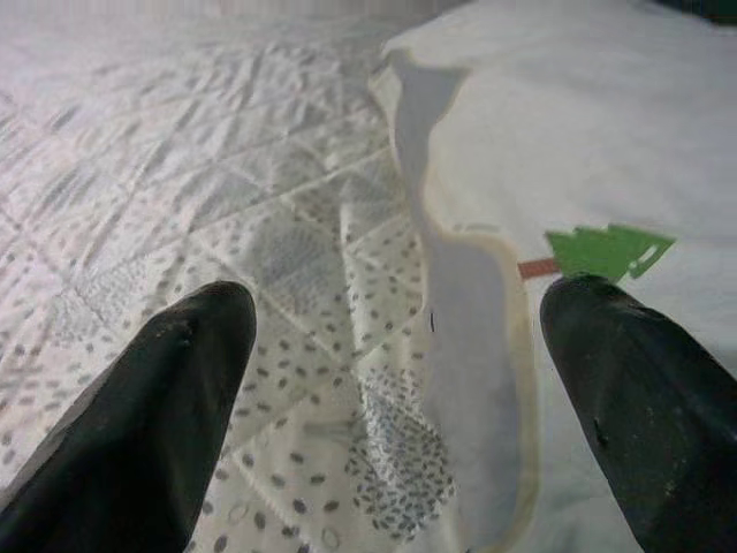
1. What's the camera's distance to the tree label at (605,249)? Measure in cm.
20 cm
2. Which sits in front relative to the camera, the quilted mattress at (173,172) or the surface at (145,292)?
the surface at (145,292)
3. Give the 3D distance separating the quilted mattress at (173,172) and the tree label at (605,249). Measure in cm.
44 cm
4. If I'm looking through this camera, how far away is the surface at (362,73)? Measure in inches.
28 in
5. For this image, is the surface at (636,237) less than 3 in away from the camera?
no
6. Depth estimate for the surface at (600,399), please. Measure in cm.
8 cm
